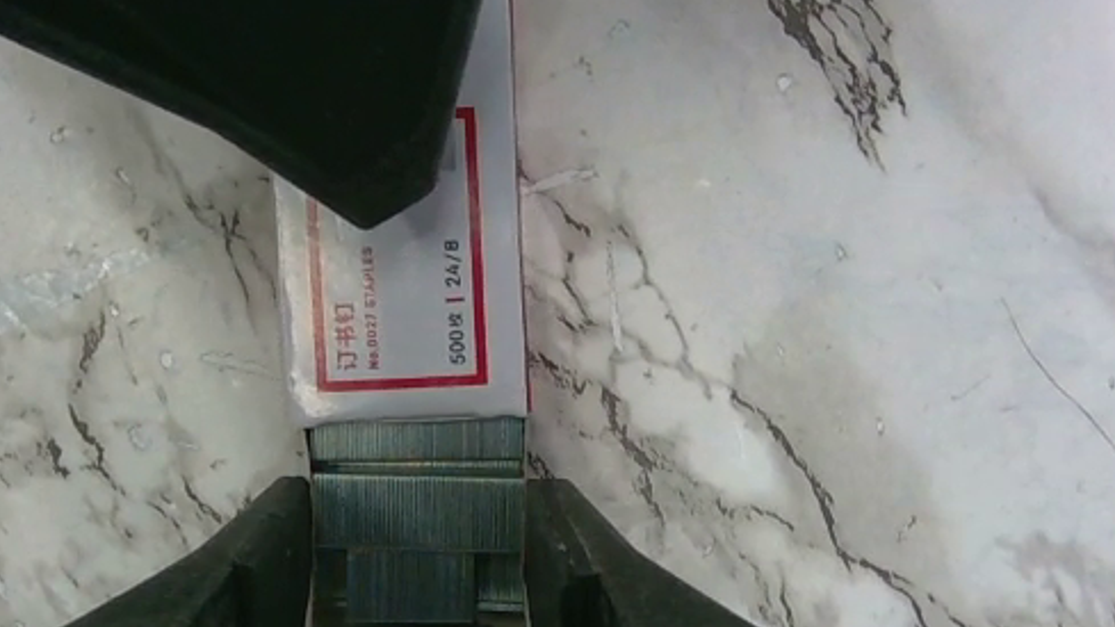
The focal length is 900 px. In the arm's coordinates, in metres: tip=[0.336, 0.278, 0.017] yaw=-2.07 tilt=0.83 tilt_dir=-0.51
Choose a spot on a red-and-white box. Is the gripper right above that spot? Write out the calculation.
Red-and-white box: pixel (402, 311)
Spot straight below the gripper: (419, 492)
Gap right in the image ≈ -0.002 m
Gap up in the image ≈ 0.030 m
Image right, in the arm's axes = (cos(yaw), sin(yaw)) = (cos(-2.07), sin(-2.07)) = (-0.479, -0.878)
Image up, in the arm's axes = (-sin(yaw), cos(yaw)) = (0.878, -0.479)
Move = gap right * image right + gap up * image up = -0.002 * (-0.479, -0.878) + 0.030 * (0.878, -0.479) = (0.027, -0.013) m
Goal = tip + move = (0.336, 0.278) + (0.027, -0.013) = (0.363, 0.265) m
Length of the move = sqrt(0.027^2 + (-0.013)^2) = 0.030 m
Lined up (within 0.02 m)? 0.030 >= 0.02, so no
